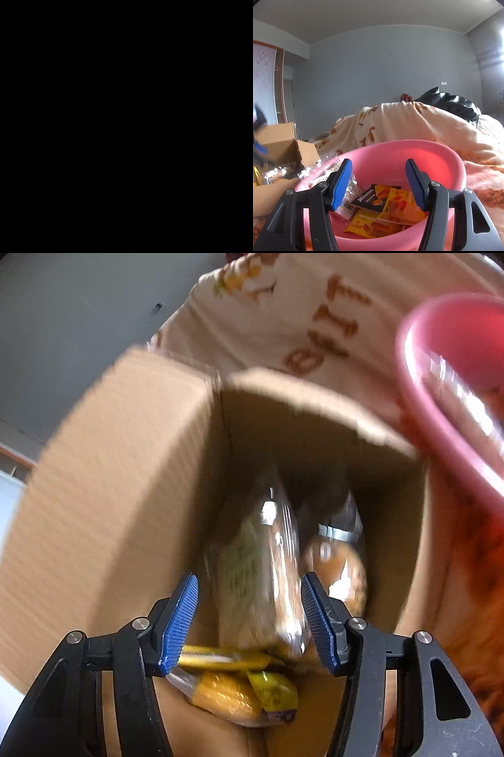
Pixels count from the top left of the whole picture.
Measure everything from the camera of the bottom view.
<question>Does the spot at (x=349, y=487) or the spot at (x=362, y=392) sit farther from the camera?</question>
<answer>The spot at (x=362, y=392) is further.</answer>
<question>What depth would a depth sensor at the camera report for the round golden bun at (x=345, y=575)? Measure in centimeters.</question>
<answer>Its depth is about 14.9 cm.</answer>
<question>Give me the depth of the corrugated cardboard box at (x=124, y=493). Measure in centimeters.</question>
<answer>It's roughly 11.4 cm from the lens.</answer>
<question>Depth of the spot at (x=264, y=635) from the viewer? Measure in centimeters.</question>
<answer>14.7 cm or so.</answer>
